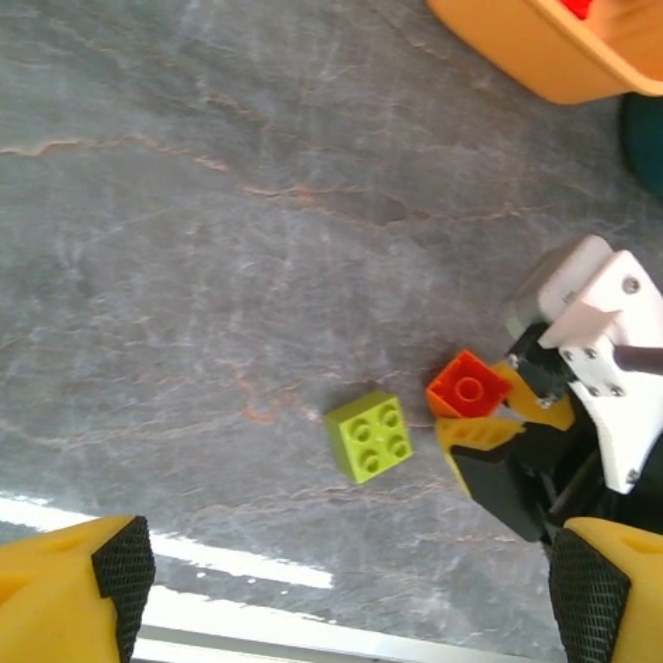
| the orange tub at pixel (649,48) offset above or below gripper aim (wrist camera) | 8 cm up |
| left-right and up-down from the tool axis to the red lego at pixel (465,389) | 6 cm right / 7 cm down |
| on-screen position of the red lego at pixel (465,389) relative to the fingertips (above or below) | above |
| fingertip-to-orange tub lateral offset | 16 cm right |
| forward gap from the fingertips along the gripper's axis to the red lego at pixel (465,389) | 17 cm |
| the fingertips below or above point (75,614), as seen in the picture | above |
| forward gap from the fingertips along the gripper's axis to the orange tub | 27 cm |
